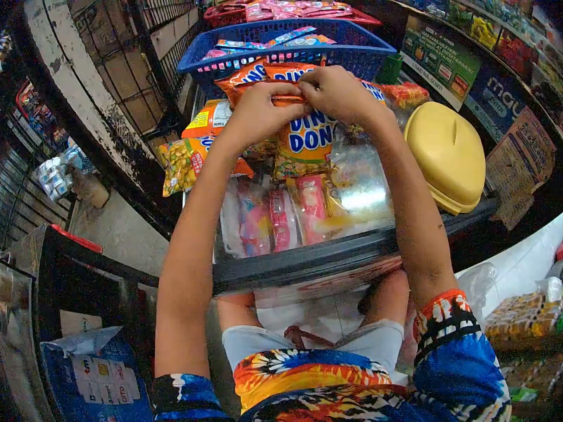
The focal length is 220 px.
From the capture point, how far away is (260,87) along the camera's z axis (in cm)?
22.8

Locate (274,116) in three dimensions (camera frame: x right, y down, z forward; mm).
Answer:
(-8, -109, 232)

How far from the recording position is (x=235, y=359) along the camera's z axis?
45.6 cm

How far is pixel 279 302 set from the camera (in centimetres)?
94.6

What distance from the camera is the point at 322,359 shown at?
1.344ft

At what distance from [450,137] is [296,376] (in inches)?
20.96

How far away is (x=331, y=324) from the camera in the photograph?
0.918 metres

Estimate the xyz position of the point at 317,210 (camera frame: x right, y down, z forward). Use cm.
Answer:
(7.5, -0.2, 45.2)

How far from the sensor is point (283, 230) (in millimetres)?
448

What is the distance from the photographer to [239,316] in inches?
22.63

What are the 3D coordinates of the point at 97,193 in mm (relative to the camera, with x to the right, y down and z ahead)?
(-1671, -168, 1431)

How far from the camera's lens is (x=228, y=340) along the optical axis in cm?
49.2

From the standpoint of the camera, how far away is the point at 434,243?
0.695 feet
